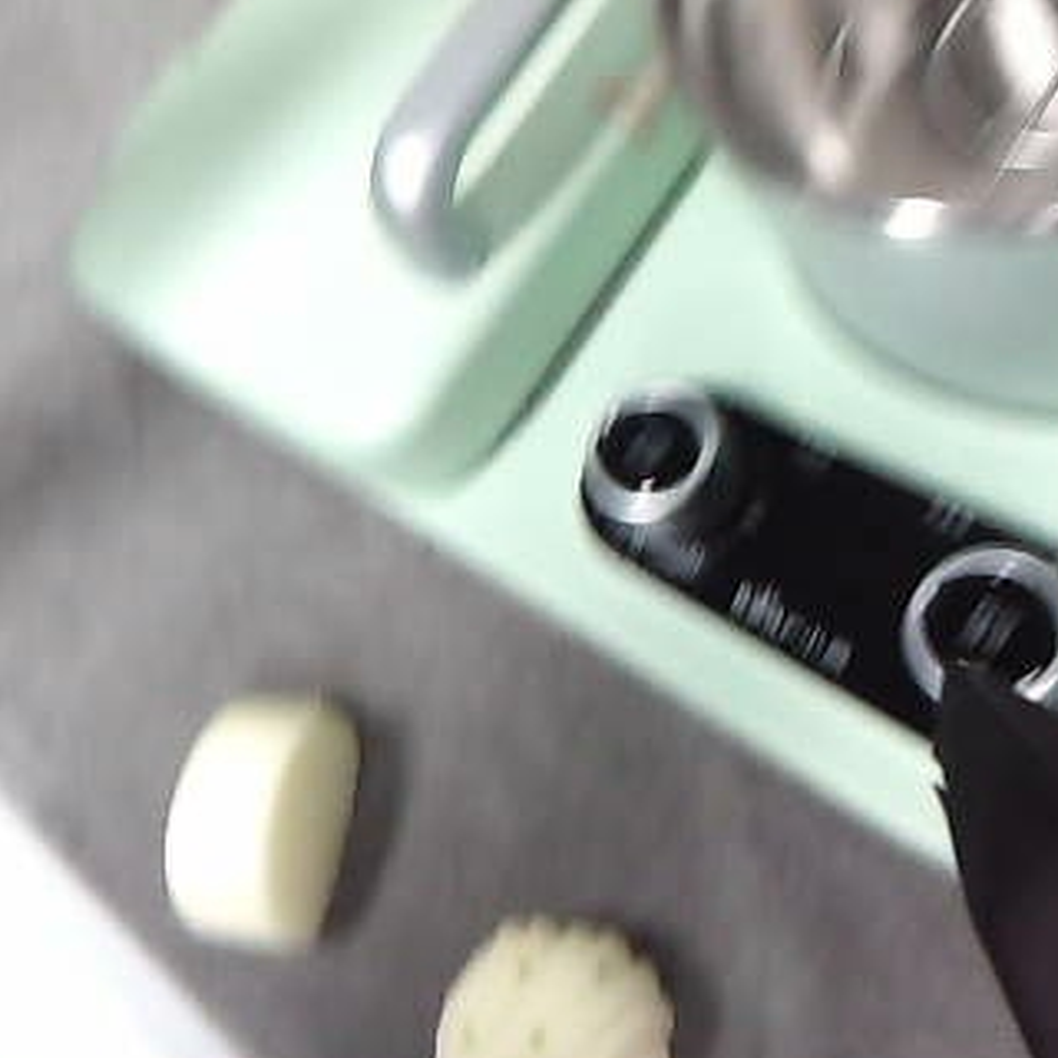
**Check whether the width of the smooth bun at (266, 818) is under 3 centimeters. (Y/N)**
N.

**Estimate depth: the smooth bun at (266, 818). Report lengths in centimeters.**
I'd estimate 38.9 centimeters.

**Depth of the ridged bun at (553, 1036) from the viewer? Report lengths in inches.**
Approximately 13.4 inches.

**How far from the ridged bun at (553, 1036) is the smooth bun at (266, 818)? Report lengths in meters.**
Around 0.093 meters, point to point.

